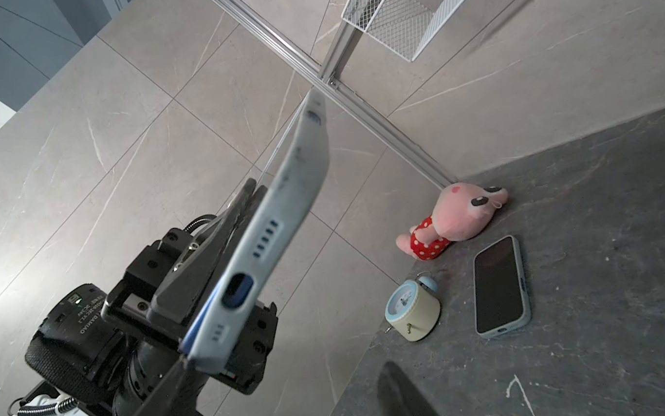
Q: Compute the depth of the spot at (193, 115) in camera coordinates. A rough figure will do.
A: 0.76 meters from the camera.
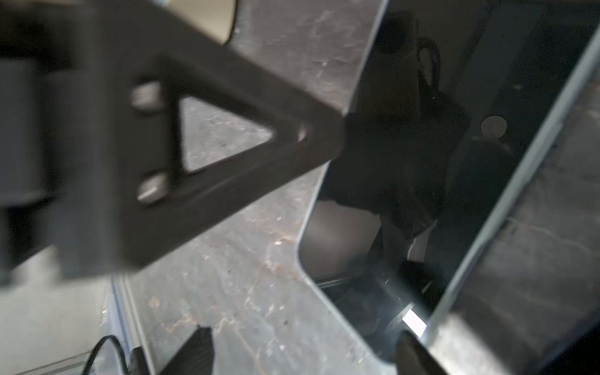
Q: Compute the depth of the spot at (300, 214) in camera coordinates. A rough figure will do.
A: 0.17 meters from the camera.
